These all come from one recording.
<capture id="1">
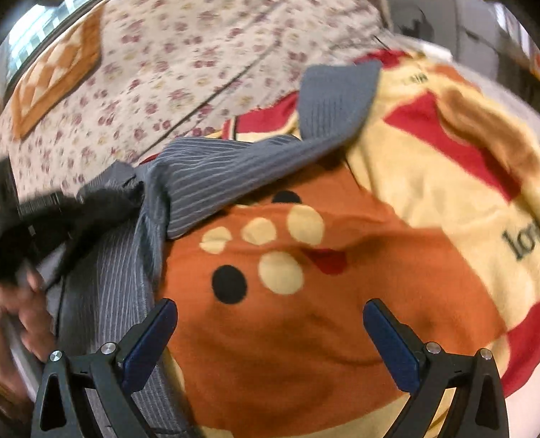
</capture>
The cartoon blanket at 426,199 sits 15.0 centimeters from the camera.
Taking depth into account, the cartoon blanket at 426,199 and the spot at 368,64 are 20.6 centimeters apart.
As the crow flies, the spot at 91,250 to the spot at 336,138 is 29.8 centimeters.
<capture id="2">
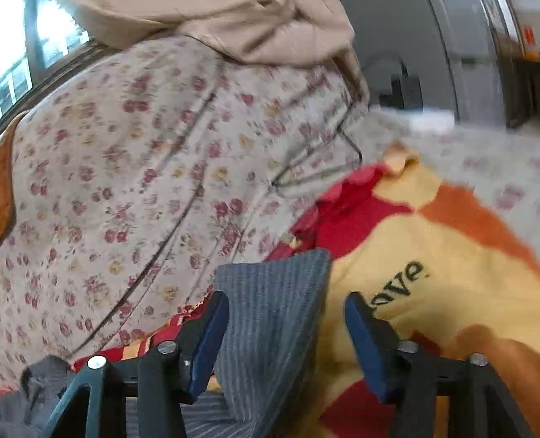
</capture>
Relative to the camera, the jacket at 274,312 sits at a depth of 17.4 centimeters.
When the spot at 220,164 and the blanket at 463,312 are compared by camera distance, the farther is the spot at 220,164.
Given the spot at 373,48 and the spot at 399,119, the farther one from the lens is the spot at 373,48.
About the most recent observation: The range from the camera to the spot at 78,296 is 32.5 centimeters.
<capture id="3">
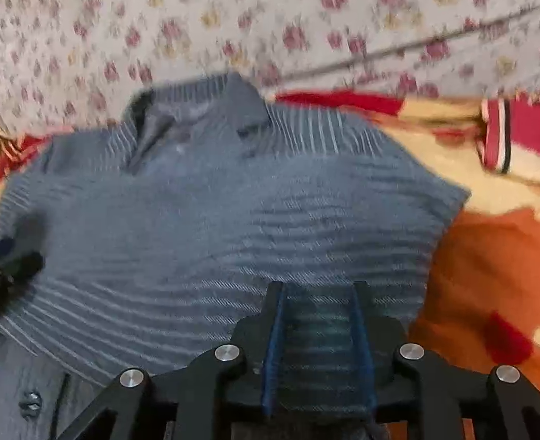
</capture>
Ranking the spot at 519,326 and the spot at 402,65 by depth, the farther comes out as the spot at 402,65.
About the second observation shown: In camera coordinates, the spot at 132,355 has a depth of 30.0 centimeters.
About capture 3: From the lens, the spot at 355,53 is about 28.3 centimeters away.
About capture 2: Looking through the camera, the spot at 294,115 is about 43.0 centimeters away.
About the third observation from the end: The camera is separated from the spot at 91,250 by 20.2 centimeters.
